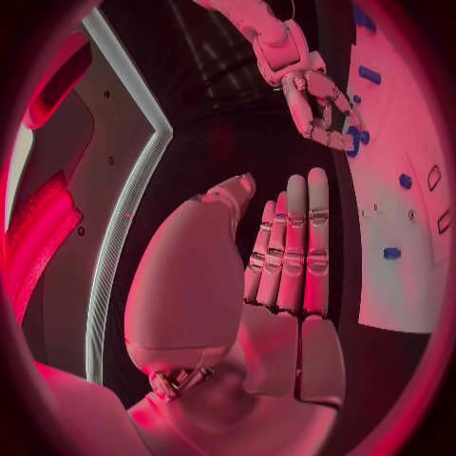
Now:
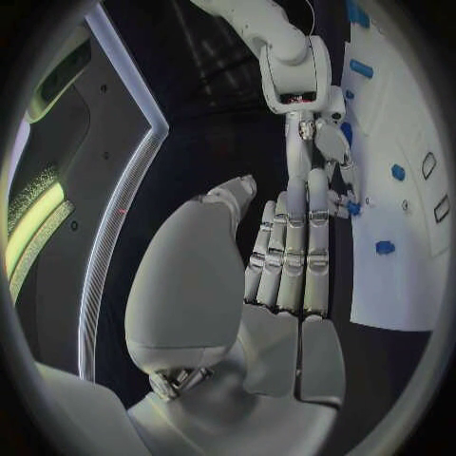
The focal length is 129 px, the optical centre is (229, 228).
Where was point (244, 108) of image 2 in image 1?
[247, 110]
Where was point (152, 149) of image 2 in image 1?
[157, 153]
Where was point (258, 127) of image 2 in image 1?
[262, 128]
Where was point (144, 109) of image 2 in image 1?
[148, 114]
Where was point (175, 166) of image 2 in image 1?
[180, 169]
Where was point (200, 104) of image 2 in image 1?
[203, 107]
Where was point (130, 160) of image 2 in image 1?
[135, 164]
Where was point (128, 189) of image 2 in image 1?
[134, 193]
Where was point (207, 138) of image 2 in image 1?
[211, 140]
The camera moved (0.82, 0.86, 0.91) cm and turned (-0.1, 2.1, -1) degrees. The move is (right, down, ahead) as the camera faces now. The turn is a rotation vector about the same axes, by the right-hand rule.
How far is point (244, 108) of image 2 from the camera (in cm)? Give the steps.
Match in image 1: (247, 110)
Lens distortion: too large to triangulate
Estimated depth ~ 103.6 cm
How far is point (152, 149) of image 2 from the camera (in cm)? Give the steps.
Match in image 1: (157, 153)
Lens distortion: too large to triangulate
Estimated depth ~ 118.9 cm
